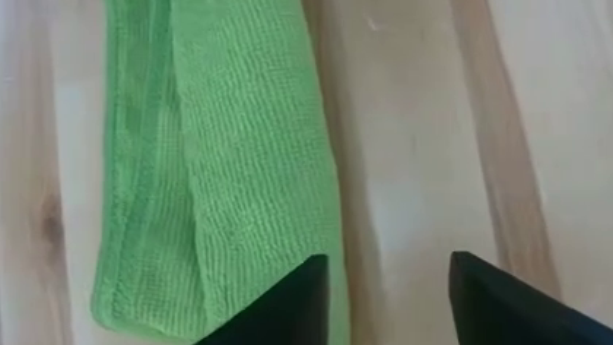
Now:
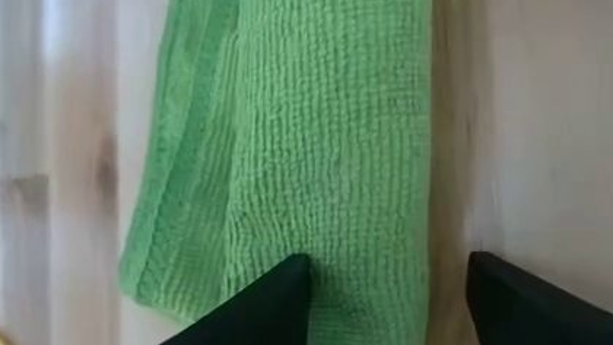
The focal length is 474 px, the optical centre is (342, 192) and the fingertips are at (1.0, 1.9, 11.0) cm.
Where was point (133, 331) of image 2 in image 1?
out of view
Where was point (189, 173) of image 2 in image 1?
[143, 215]
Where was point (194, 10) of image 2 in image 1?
[130, 95]
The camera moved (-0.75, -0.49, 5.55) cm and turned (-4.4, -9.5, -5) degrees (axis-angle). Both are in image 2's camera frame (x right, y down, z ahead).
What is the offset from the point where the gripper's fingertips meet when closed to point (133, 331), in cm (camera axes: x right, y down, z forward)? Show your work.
Same point in image 1: out of view, so can't triangulate
Depth by eye: about 15.8 cm
Right of the camera = (x - centre x) * depth / focal length = (133 - 342) * 15.8 / 474 = -7.0 cm
Down from the camera = (y - centre y) * depth / focal length = (331 - 192) * 15.8 / 474 = 4.6 cm
From the fingertips = (right, down, depth) - fingertips = (-7.0, 4.6, 15.8) - (1.0, 1.9, 11.0) = (-8.0, 2.7, 4.8) cm
If I closed now, would that point be between the fingertips? no
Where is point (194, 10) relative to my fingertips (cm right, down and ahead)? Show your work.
Same point in image 1: (130, 95)
Lens distortion: small
Corrected for the turn = (130, 95) rotated by (4.4, 9.5, 5) degrees = (226, 49)
Disparity in y = 49 - 10 = 39 px
Pixels from centre = 49 - 192 = -143 px
Depth = (focal length * move down - pixels from centre * move ahead) / disparity = (474 * (-0.49) - (-143) * 5.55) / 39 = (-232.26 - (-793.65)) / 39 = 561.39 / 39 = 14.4 cm
Right of the camera = (x - centre x) * depth / focal length = (194 - 342) * 14.4 / 474 = -4.5 cm
Down from the camera = (y - centre y) * depth / focal length = (10 - 192) * 14.4 / 474 = -5.5 cm
From the fingertips = (right, down, depth) - fingertips = (-4.5, -5.5, 14.4) - (1.0, 1.9, 11.0) = (-5.5, -7.4, 3.4) cm
If I closed now, would that point be between the fingertips? no
